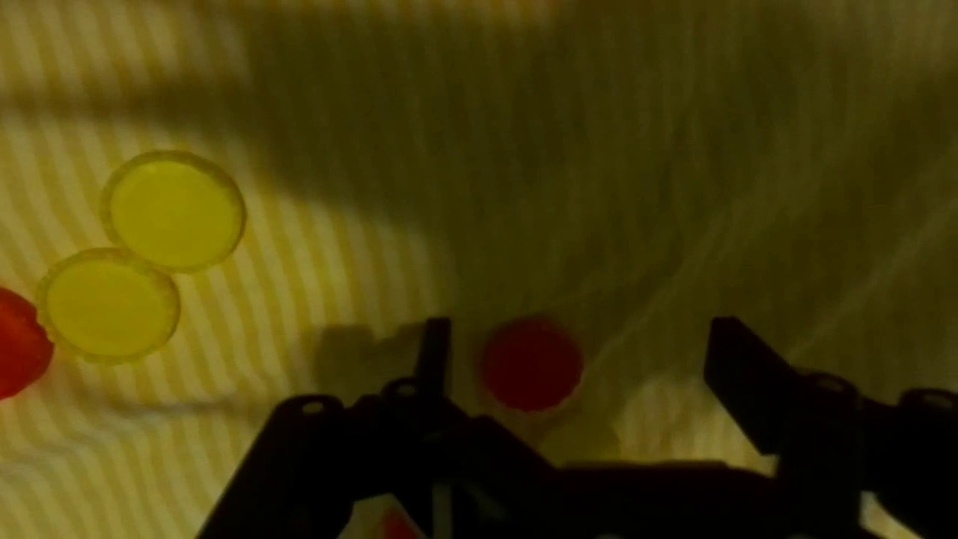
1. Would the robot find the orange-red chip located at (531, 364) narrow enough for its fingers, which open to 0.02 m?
No.
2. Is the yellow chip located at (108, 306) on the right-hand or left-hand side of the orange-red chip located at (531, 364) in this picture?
Left.
